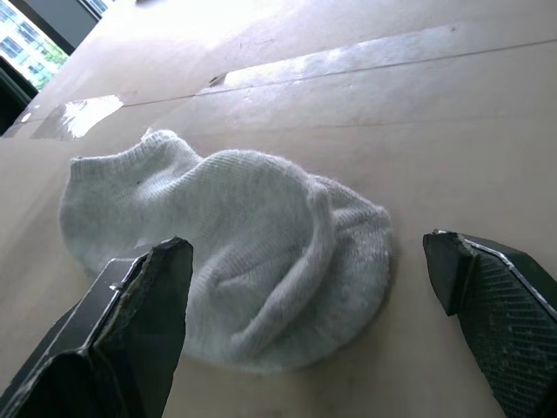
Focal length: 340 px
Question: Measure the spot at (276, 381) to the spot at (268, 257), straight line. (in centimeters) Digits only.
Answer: 3.8

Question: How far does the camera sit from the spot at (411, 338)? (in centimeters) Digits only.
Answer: 9.5

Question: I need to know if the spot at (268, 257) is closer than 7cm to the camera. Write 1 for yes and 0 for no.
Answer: 0

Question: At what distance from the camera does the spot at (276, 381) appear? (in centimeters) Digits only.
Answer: 10.5

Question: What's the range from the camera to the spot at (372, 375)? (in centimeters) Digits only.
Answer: 9.4

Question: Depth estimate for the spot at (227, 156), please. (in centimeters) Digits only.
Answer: 12.8

